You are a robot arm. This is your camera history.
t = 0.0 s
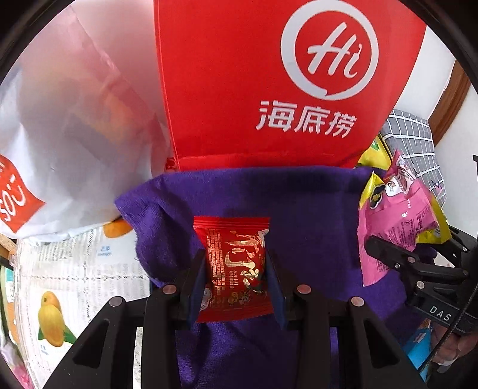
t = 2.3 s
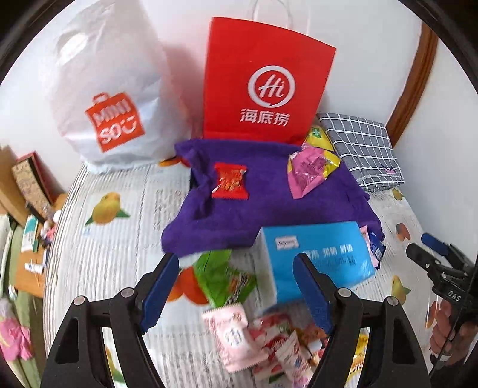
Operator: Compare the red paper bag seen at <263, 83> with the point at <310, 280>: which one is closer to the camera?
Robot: point at <310, 280>
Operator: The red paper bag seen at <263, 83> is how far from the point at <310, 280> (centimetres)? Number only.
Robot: 30.6
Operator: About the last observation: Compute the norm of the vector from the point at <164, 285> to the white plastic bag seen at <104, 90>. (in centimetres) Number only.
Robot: 27.0
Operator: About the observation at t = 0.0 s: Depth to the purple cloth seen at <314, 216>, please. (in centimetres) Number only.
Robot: 18.1
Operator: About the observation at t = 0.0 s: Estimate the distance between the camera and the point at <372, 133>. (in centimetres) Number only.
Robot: 15.1
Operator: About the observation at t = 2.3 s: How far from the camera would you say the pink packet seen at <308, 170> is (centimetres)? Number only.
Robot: 30.7
